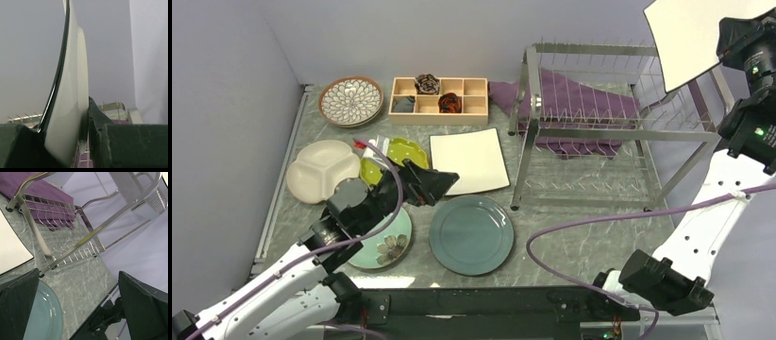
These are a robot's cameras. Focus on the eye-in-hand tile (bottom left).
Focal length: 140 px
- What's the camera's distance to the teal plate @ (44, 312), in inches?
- Somewhere near 15.1 inches.
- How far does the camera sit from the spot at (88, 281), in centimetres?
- Depth: 62.2 centimetres.
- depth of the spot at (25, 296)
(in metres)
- 0.116 metres.
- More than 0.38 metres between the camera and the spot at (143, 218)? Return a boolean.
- true
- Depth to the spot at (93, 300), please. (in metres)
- 0.587 metres or so.
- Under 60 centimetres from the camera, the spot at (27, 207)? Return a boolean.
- true
